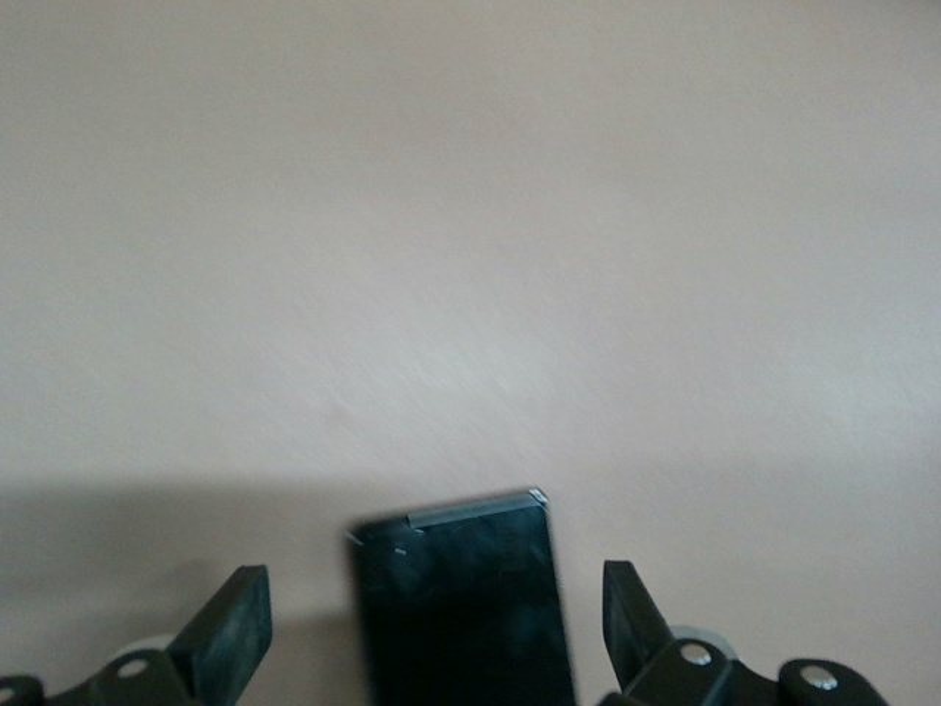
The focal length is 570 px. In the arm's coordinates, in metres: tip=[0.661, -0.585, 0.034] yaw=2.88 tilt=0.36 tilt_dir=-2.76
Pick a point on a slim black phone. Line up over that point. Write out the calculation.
Slim black phone: pixel (456, 580)
Spot straight below the gripper: (415, 549)
Gap right in the picture ~ 0.015 m
Gap up in the picture ~ -0.011 m
Picture right, in the arm's axes = (cos(yaw), sin(yaw)) = (cos(2.88), sin(2.88)) = (-0.966, 0.259)
Picture up, in the arm's axes = (-sin(yaw), cos(yaw)) = (-0.259, -0.966)
Move = gap right * picture right + gap up * picture up = 0.015 * (-0.966, 0.259) + (-0.011) * (-0.259, -0.966) = (-0.012, 0.015) m
New position = tip + move = (0.661, -0.585) + (-0.012, 0.015) = (0.649, -0.570) m
Distance to move = sqrt((-0.012)**2 + 0.015**2) = 0.019 m
Lined up to begin with (within 0.02 m)? 0.019 < 0.02, so yes
